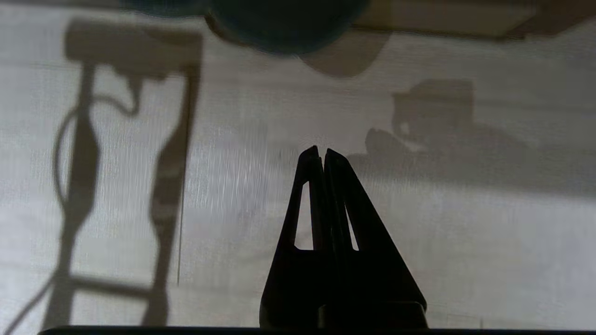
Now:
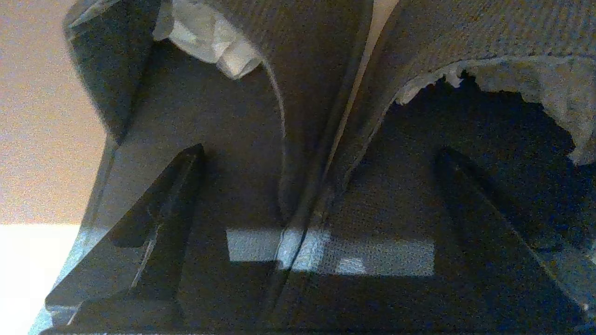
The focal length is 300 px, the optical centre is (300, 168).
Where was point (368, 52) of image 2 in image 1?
out of view
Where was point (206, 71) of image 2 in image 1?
out of view
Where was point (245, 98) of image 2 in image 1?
out of view
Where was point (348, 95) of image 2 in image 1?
out of view
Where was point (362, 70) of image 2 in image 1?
out of view
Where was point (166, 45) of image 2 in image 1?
out of view
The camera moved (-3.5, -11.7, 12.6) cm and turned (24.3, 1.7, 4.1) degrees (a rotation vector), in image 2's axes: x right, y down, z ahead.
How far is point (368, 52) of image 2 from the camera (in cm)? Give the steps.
In image 1: out of view, so can't triangulate
Depth ≈ 10.4 cm
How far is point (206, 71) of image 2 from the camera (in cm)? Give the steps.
In image 1: out of view, so can't triangulate
Depth ≈ 10.6 cm
